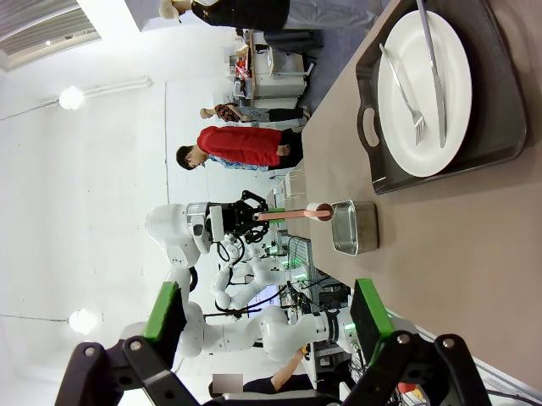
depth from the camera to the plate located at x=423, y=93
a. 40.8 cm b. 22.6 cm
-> a. 40.8 cm
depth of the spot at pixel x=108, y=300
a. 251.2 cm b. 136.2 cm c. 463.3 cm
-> c. 463.3 cm
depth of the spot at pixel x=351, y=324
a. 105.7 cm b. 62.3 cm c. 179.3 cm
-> a. 105.7 cm
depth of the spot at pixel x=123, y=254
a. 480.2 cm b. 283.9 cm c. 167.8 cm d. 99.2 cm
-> a. 480.2 cm
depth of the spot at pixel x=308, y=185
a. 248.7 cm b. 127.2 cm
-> b. 127.2 cm
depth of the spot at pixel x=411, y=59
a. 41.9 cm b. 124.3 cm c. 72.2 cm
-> a. 41.9 cm
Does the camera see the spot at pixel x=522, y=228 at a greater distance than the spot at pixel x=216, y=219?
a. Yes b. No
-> b. No
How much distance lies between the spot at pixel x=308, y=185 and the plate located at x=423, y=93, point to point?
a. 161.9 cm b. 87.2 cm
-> b. 87.2 cm
